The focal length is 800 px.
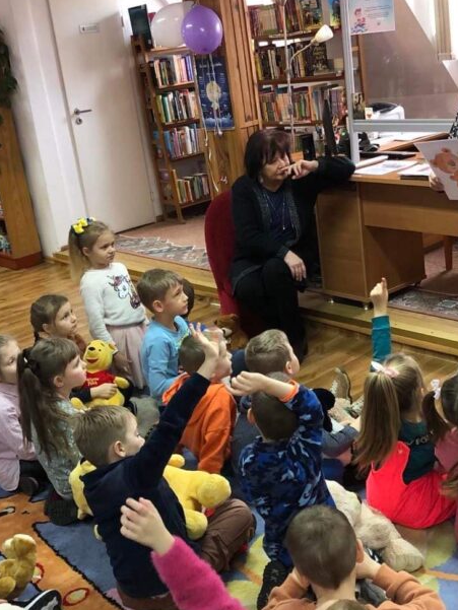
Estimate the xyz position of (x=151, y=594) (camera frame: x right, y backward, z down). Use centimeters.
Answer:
(-23, -243, 86)

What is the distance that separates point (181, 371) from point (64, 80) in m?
4.19

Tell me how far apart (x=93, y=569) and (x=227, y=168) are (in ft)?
8.92

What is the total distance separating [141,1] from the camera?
712 centimetres

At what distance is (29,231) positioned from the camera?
6928mm

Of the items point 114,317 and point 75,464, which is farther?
point 114,317

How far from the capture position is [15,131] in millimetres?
6725

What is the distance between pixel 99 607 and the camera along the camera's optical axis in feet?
8.25

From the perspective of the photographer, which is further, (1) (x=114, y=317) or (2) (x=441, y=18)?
(2) (x=441, y=18)

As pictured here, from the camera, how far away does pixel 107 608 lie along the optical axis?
250cm

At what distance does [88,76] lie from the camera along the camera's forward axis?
678cm

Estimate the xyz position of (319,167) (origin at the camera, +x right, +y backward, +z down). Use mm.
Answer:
(463, -4077, -701)

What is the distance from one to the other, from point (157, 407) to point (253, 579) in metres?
1.05

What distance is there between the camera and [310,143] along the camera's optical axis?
4515 mm

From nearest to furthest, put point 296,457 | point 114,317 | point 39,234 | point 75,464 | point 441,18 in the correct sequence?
point 296,457, point 75,464, point 114,317, point 441,18, point 39,234

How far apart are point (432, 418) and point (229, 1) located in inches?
119

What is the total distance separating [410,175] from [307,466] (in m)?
2.22

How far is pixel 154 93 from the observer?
7003 millimetres

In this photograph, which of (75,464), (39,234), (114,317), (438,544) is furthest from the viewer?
(39,234)

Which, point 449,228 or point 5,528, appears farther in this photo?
point 449,228

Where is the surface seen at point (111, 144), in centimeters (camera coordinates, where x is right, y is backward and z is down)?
(-103, -703, -141)

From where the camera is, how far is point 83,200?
6.96m

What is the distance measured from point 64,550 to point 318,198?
238 centimetres
